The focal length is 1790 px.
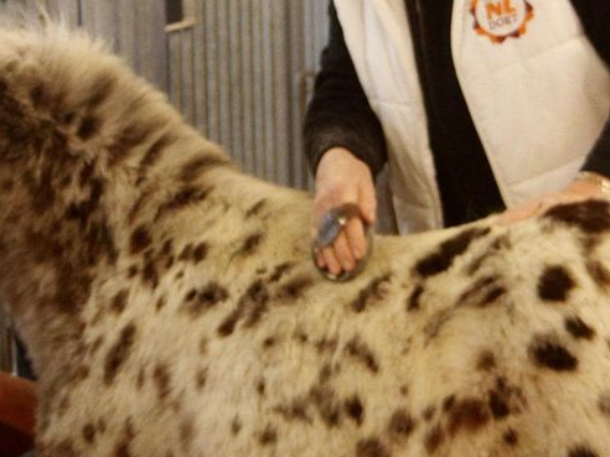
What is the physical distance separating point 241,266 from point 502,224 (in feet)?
1.15

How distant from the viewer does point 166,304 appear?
7.44ft

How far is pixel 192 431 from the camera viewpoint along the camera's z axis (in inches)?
86.0

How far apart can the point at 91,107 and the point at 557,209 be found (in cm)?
69

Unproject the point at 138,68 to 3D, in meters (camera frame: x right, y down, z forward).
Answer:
(-0.33, -0.31, 3.47)

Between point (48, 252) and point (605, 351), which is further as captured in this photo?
point (48, 252)

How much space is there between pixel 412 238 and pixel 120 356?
407 mm

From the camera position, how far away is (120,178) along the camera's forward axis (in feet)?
7.77

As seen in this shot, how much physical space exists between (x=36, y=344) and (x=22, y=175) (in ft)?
0.77

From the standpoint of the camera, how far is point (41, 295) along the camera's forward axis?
7.91 feet

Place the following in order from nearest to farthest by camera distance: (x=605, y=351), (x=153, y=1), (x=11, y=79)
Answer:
(x=605, y=351)
(x=11, y=79)
(x=153, y=1)

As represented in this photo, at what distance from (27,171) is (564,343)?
807 millimetres

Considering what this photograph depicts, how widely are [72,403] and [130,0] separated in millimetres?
1318

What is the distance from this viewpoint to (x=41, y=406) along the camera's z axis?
2384mm

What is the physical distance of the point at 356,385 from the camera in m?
2.07

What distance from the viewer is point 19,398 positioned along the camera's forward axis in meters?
2.65

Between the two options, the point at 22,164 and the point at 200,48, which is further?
the point at 200,48

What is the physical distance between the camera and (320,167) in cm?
242

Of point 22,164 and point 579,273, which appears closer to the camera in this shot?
point 579,273

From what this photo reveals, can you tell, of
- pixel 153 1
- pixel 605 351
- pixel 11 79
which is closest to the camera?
pixel 605 351

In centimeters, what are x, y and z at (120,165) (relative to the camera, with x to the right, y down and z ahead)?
(-25, -8, 237)

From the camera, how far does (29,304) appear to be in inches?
95.8

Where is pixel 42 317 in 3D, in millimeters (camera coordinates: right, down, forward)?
(-354, 120, 2416)
